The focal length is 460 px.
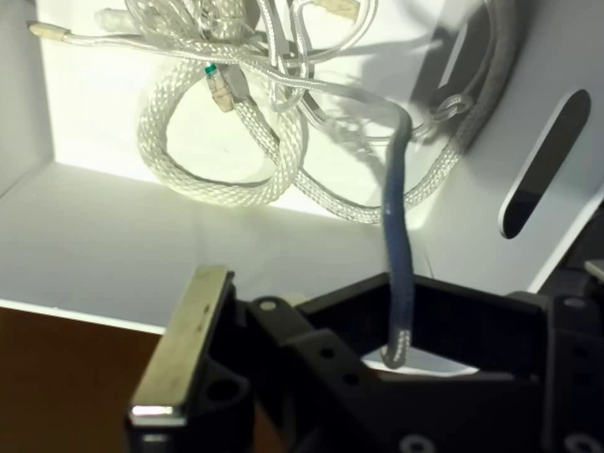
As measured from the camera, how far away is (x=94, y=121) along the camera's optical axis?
15.73 inches

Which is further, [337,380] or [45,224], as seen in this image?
[45,224]

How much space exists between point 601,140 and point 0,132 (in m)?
0.401

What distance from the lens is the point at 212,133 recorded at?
1.305ft

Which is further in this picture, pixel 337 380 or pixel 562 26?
pixel 562 26

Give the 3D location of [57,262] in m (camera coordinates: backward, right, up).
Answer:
(-0.333, -0.175, -0.026)

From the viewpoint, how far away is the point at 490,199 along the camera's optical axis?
1.092ft

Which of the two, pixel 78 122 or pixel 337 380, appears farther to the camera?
pixel 78 122

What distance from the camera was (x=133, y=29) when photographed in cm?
35.2

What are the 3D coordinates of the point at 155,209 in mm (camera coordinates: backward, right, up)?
(-406, -128, 15)

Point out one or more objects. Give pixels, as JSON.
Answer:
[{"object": "white cable", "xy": [399, 227]}]

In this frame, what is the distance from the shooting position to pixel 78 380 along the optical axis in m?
0.368

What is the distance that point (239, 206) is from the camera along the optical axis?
1.407 feet

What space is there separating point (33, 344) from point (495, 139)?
0.398 m

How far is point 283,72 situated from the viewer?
1.164 ft

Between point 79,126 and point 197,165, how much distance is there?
0.343 ft

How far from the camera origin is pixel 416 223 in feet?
1.430

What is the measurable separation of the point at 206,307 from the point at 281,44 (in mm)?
282
